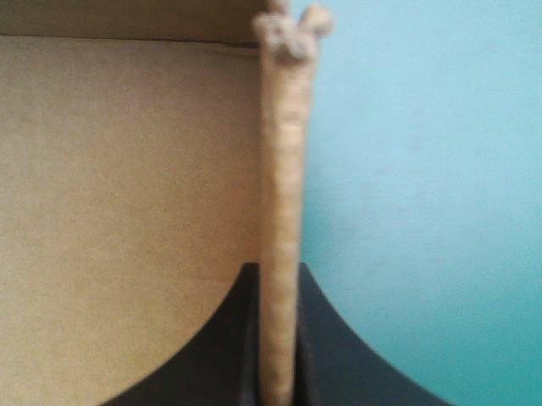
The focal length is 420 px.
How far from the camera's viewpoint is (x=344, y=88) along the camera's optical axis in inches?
10.03

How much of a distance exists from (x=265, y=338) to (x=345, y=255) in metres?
0.178

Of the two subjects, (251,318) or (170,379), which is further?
(251,318)

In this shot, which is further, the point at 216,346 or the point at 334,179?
the point at 334,179

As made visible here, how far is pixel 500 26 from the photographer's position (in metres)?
0.252

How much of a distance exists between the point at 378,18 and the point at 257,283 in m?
0.205

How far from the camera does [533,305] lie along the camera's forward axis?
0.819ft

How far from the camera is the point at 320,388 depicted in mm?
63

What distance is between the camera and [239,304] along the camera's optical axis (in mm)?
94

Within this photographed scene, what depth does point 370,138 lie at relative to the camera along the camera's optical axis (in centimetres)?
25.3

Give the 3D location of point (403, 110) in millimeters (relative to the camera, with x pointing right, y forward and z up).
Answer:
(80, 252, 44)

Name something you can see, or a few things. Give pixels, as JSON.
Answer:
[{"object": "tray floor", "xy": [127, 211]}]

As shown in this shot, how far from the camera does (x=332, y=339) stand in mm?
80

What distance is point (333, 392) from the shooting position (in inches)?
2.46

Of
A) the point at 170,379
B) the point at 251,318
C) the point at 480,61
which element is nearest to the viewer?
the point at 170,379

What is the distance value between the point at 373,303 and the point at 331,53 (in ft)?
0.506

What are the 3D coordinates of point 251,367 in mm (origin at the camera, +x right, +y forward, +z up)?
(-3, 71, -31)
